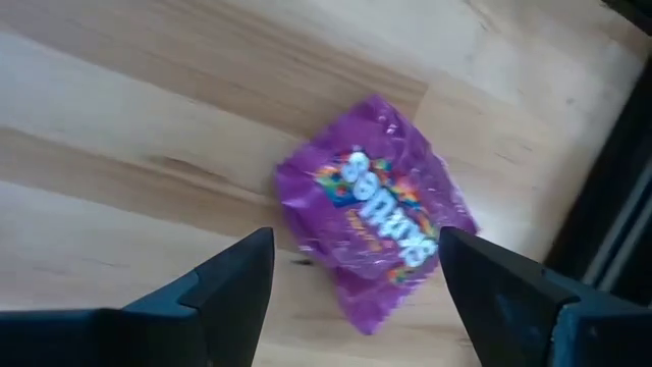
Is the purple candy packet inside 1 cm of the manipulator's finger tips?
Answer:
No.
